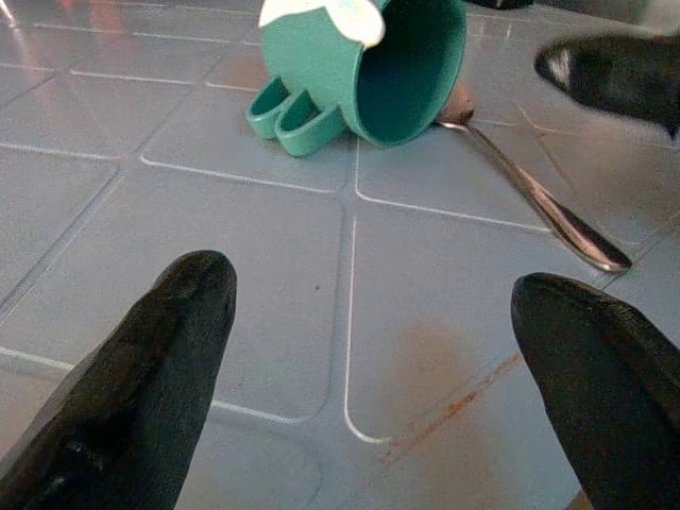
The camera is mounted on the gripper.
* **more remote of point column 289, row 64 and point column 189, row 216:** point column 289, row 64
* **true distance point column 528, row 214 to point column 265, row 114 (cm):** 13.8
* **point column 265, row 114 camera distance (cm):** 22.2
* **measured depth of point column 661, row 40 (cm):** 15.0
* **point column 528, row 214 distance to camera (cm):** 19.3
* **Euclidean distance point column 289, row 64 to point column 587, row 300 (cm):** 19.6
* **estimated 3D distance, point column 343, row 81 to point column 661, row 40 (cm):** 12.1
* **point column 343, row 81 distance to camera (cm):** 19.7
